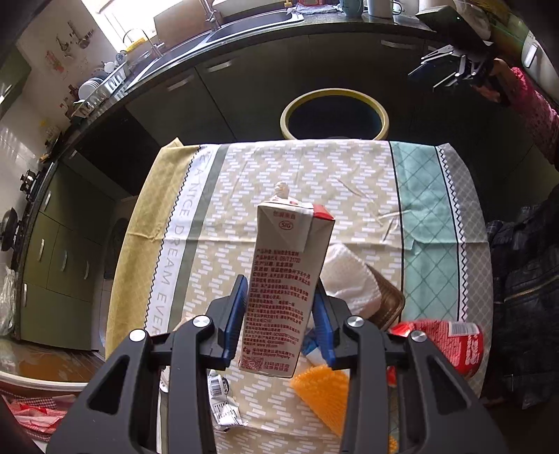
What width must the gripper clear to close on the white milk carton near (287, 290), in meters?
I'd say 0.032 m.

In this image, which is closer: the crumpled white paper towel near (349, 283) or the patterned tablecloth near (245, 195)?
The crumpled white paper towel.

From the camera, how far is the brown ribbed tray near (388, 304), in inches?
Around 7.3 in.

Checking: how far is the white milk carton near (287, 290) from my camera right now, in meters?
It's roughly 0.102 m from the lens.

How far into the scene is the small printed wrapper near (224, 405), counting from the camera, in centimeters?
It's about 18.3 cm away.

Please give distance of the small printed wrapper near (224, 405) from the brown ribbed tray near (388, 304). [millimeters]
Around 218 mm, point to point.

